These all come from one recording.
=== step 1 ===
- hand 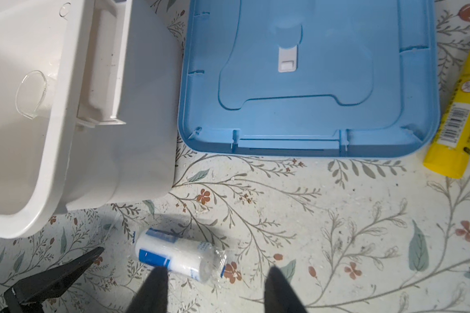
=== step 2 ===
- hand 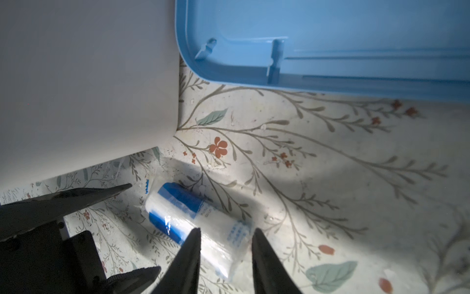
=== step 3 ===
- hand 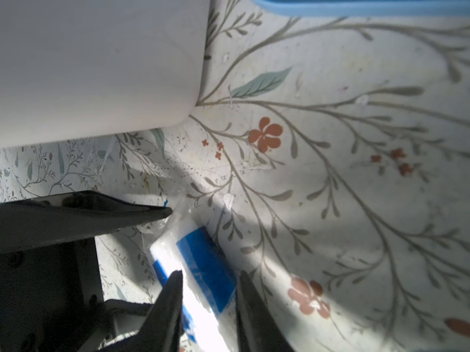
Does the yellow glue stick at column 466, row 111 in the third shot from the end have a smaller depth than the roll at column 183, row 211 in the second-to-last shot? No
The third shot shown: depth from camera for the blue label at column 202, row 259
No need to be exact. 106 millimetres
